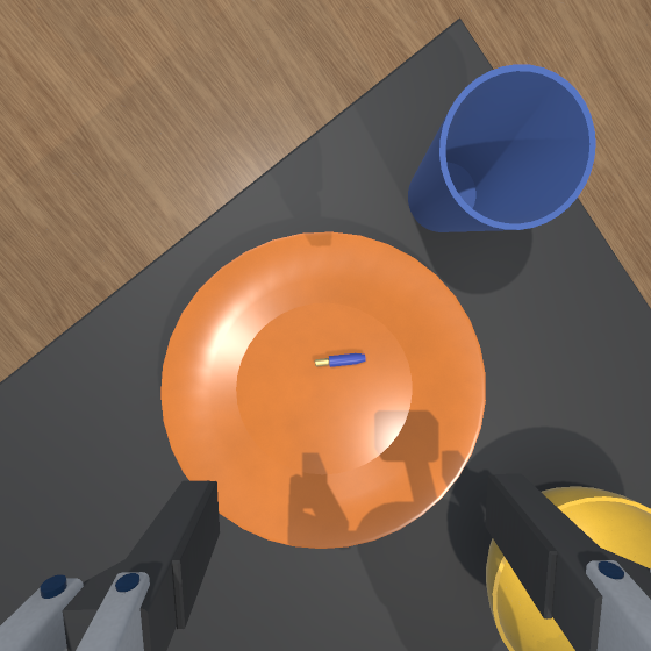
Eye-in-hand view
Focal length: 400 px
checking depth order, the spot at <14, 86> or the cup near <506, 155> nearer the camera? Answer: the cup near <506, 155>
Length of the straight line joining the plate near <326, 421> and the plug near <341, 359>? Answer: about 5.2cm
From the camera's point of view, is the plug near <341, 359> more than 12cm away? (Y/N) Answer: Y
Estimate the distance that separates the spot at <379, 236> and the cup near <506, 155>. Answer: about 9.7cm
